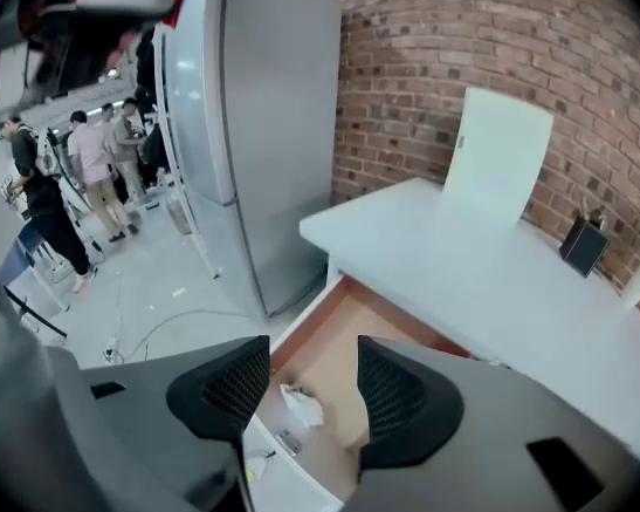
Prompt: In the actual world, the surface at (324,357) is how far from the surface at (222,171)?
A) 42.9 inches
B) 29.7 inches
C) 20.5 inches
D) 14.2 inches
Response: C

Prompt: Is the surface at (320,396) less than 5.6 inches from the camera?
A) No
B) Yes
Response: A

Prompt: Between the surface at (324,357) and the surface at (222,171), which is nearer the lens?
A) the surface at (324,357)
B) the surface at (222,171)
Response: A

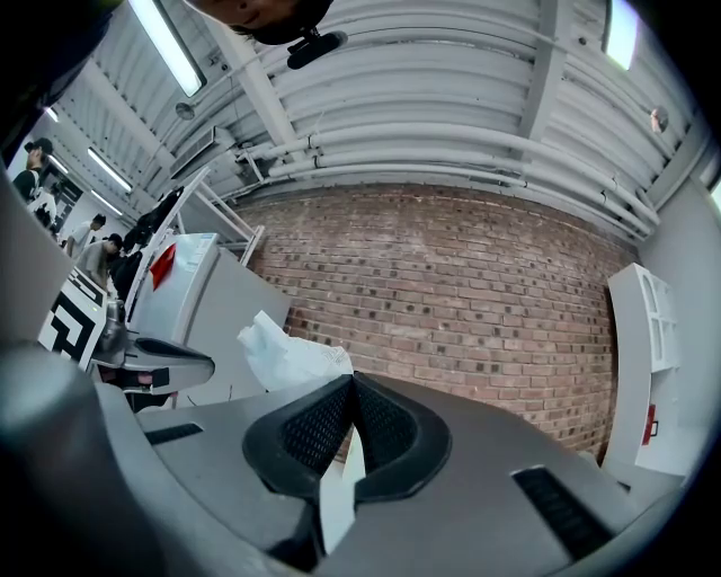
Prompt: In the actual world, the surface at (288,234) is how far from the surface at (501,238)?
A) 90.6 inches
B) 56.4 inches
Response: B

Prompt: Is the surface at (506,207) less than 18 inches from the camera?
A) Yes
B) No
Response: B

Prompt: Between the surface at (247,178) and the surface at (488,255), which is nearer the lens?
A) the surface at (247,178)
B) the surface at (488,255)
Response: B

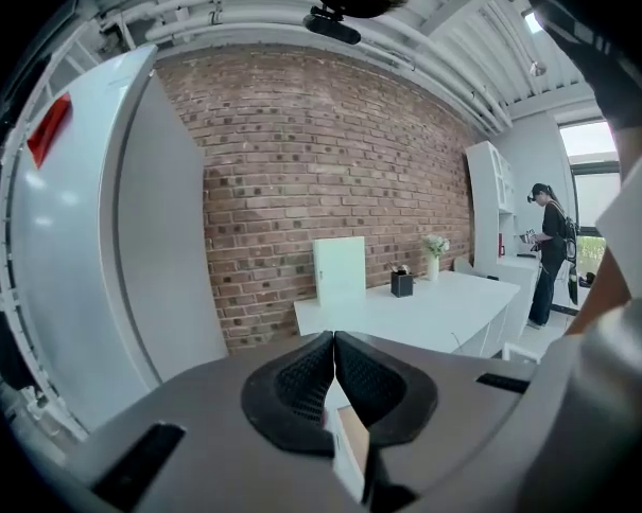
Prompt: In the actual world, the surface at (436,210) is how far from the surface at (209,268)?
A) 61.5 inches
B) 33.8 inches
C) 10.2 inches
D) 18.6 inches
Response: A

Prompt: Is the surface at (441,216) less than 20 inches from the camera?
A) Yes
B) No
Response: B

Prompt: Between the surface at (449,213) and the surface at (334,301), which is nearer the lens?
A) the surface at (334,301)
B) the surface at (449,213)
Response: A

